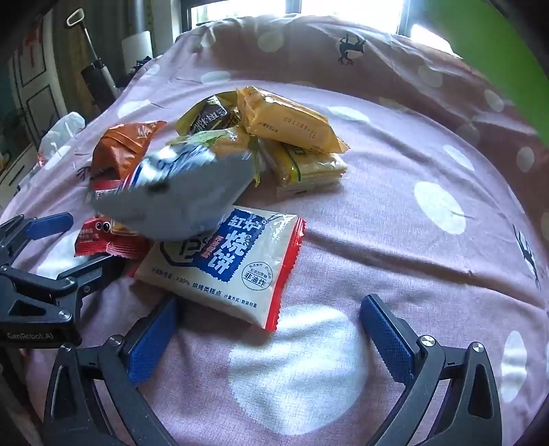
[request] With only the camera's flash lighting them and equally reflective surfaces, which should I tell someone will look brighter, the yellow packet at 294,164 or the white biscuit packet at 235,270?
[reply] The white biscuit packet
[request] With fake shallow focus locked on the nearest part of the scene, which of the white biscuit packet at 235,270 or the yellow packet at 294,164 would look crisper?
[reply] The white biscuit packet
